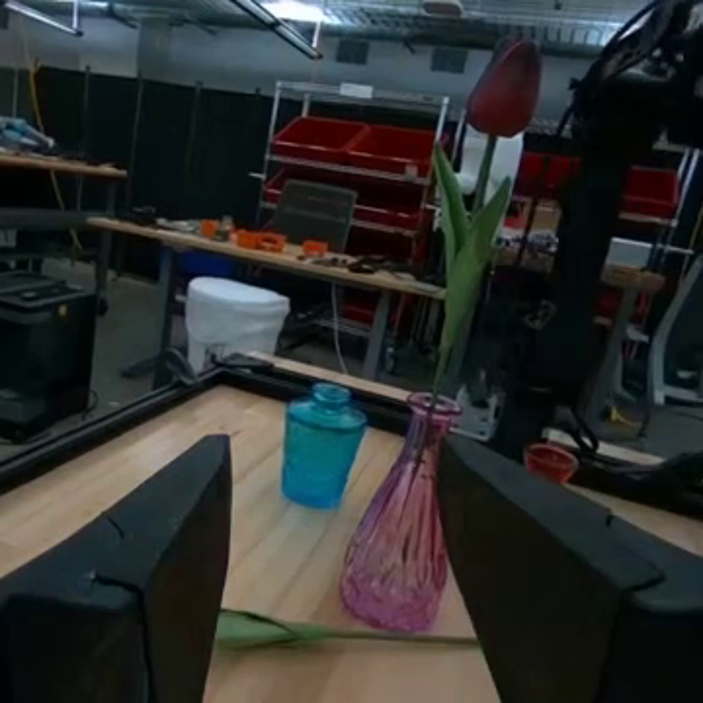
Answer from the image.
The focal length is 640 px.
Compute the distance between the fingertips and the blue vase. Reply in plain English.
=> 41.5 cm, roughly.
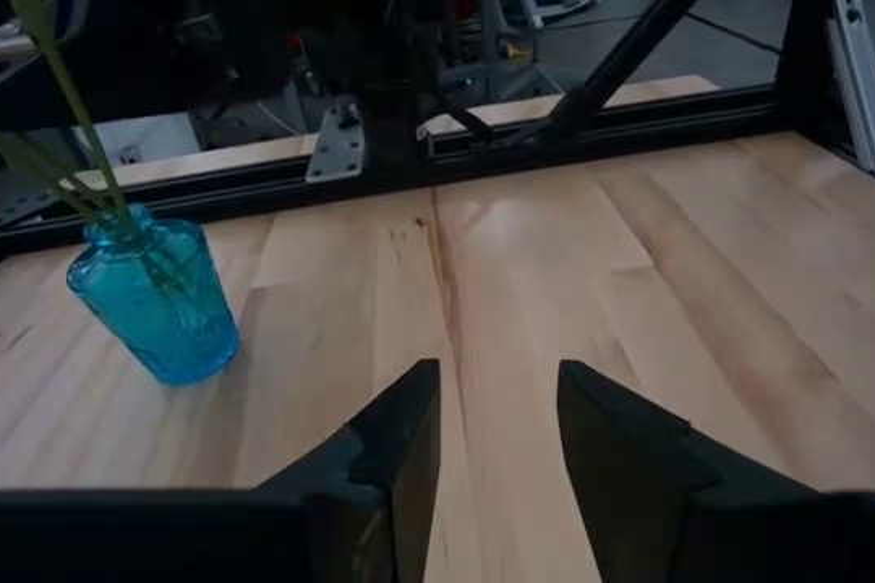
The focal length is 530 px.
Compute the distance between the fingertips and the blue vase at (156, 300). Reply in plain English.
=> 23.7 cm, roughly.
